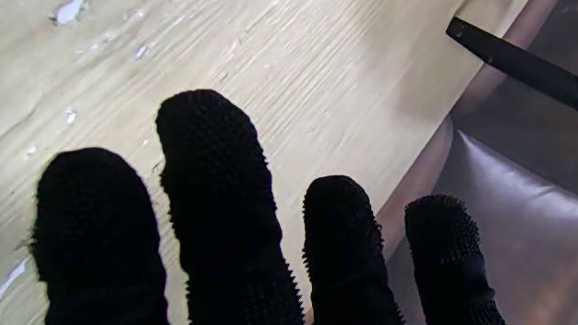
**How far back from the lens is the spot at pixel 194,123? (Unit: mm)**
82 millimeters.

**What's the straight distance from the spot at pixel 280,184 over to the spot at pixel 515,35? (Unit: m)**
0.406 meters.

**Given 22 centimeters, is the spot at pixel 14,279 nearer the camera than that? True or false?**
True.

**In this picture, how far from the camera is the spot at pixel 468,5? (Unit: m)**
0.433 meters.

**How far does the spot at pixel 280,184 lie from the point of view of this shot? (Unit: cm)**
30.4 centimeters.

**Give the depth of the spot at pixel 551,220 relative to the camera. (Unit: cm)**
46.9 centimeters.

